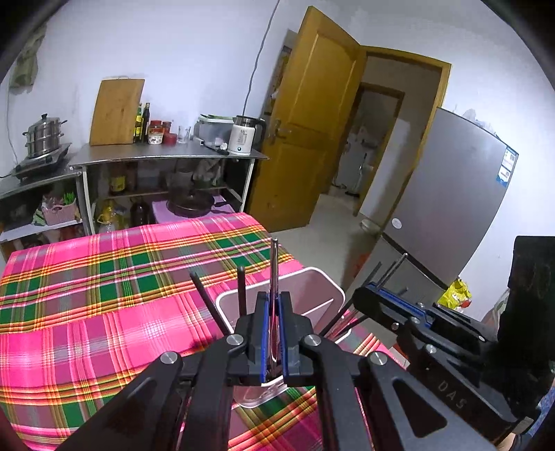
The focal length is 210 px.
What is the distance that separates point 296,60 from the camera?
3.380 ft

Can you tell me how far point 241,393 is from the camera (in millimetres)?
209

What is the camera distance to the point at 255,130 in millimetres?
1153

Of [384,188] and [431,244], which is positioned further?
[384,188]

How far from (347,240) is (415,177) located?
4.853 feet

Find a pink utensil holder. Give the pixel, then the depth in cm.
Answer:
(312, 288), 28.9 cm

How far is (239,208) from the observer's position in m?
1.47

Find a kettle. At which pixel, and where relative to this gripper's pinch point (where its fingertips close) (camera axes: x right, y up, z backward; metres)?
(243, 139), offset (-0.186, 0.640, -1.006)

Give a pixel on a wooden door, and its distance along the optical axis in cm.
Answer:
(312, 121), 145.6 cm

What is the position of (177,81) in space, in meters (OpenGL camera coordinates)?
(-0.653, 1.078, -1.003)

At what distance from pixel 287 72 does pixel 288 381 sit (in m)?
1.54

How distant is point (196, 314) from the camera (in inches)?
12.71

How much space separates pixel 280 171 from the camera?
1.58 m

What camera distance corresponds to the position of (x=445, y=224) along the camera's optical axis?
30.52 inches

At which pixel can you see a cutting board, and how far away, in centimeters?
[116, 111], 84.9 centimeters

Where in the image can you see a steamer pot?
[43, 137]

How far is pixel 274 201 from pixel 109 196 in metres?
1.27

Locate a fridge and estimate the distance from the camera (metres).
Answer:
[451,194], 0.721 metres

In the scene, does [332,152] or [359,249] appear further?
[359,249]

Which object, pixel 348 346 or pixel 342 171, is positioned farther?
pixel 342 171

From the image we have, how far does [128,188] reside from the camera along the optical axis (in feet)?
3.77

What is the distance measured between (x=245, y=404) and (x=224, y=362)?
231mm

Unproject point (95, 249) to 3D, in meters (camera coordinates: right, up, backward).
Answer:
(-0.401, -0.016, -0.350)
